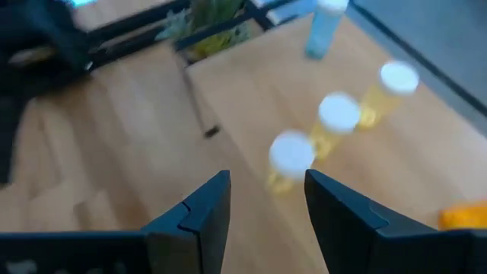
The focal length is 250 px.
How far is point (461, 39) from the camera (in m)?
1.69
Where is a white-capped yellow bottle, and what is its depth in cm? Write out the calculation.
Position in the image: (338, 109)
Edges: (318, 111), (343, 135)
Span in the image = √((343 - 318)² + (135 - 111)²) = 35 px
True span ≈ 2.2 cm
Distance from the camera = focal length · true span / span in the image = 250 · 2.2 / 35 = 15.7 cm
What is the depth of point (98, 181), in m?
0.35
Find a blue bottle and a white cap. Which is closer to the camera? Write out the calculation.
Blue bottle: pixel (316, 49), depth ≈ 24.9 cm
White cap: pixel (291, 151), depth ≈ 14.5 cm
Depths: 14.5 < 24.9
Answer: white cap
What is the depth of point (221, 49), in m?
0.38
